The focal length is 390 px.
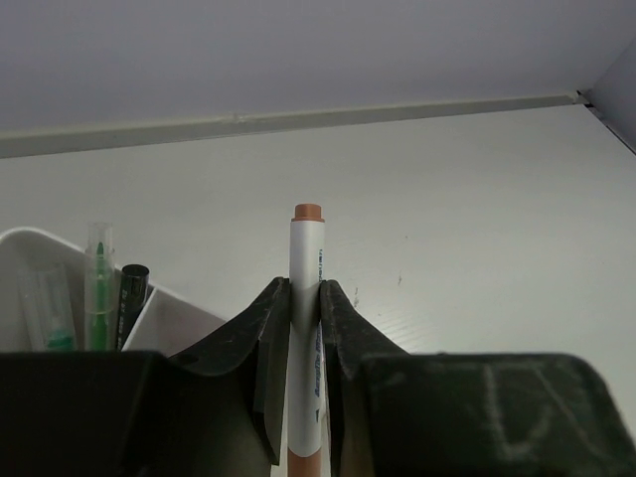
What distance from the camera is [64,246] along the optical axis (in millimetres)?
139

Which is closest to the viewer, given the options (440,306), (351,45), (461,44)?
(440,306)

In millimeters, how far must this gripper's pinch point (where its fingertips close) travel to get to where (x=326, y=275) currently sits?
154

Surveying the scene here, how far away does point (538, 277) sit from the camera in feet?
1.141

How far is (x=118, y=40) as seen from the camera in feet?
1.019

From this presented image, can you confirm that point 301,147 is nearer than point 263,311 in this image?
No

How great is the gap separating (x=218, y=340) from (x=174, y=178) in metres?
0.272

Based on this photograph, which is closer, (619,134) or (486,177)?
(486,177)

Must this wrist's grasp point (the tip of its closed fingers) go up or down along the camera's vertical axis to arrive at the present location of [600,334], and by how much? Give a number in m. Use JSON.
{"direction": "down", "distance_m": 0.061}

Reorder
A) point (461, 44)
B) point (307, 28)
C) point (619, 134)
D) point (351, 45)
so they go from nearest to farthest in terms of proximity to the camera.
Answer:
point (307, 28), point (351, 45), point (461, 44), point (619, 134)

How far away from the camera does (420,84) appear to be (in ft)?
1.560

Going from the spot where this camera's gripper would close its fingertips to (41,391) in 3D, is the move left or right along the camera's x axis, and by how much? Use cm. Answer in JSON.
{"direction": "left", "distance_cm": 1.8}

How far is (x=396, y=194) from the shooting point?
0.370 meters

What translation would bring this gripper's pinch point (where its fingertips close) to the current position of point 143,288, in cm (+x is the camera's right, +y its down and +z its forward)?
(-6.0, 0.0, -0.5)

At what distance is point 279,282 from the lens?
137 millimetres

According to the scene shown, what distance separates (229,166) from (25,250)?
0.743ft

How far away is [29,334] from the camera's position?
0.477ft

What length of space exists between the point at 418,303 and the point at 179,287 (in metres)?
0.181

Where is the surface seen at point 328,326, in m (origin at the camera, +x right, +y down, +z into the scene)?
(0.002, 0.020, 0.096)

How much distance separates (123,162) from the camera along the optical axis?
32.6 cm

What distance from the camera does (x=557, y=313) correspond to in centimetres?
33.0

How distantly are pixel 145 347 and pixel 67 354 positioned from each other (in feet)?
0.424

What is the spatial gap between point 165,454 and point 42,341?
0.141m

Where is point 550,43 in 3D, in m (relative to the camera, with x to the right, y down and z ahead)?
(0.295, -0.259, 0.495)

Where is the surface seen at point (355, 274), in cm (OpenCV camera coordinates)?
(2.7, 2.4, 30.9)

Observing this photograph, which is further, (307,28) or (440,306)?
(307,28)
